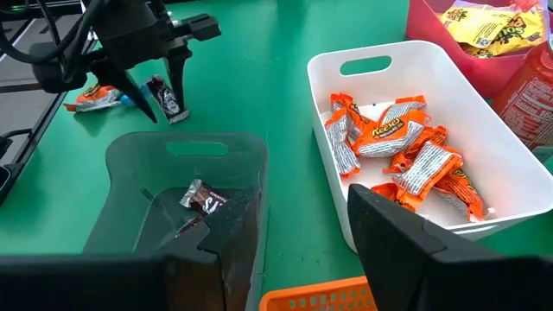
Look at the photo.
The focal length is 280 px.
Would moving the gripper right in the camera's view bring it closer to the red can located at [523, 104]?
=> Yes
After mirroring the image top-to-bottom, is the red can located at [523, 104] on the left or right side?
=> Right
